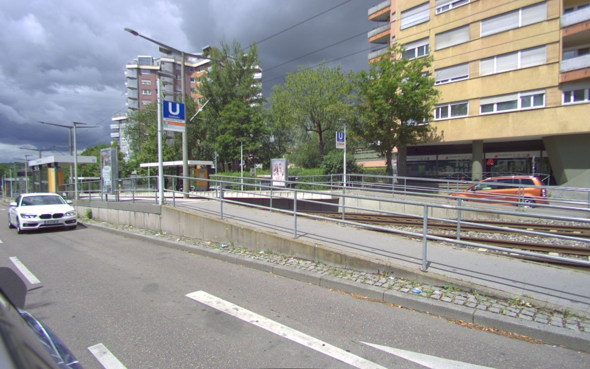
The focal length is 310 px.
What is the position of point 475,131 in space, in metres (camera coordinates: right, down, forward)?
(13.81, -3.78, 22.88)

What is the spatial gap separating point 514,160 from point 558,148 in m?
7.80

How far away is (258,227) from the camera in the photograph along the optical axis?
6608mm

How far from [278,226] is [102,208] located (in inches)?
390

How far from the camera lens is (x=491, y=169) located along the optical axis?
26161 mm

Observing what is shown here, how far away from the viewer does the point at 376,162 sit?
62201 mm

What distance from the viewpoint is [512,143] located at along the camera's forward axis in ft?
81.0

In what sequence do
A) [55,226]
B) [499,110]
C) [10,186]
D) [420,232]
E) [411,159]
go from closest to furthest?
1. [420,232]
2. [55,226]
3. [499,110]
4. [411,159]
5. [10,186]

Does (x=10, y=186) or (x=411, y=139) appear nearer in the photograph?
(x=411, y=139)

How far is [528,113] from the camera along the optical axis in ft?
67.8

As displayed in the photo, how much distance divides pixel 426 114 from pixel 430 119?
93cm

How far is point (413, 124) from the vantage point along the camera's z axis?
23.7m

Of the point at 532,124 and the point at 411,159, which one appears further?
the point at 411,159

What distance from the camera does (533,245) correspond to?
22.7ft

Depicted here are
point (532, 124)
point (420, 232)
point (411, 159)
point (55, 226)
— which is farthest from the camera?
point (411, 159)

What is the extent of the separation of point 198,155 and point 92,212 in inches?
1586

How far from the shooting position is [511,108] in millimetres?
21598

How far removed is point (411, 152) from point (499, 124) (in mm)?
8621

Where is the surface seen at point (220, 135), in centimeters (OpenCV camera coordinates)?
(-1309, -871, 5769)

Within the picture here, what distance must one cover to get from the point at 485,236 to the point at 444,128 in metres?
18.5

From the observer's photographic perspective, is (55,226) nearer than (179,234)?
No

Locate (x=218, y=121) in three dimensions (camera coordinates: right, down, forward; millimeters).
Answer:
(-12484, -10318, 53031)

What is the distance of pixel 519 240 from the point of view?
24.2ft
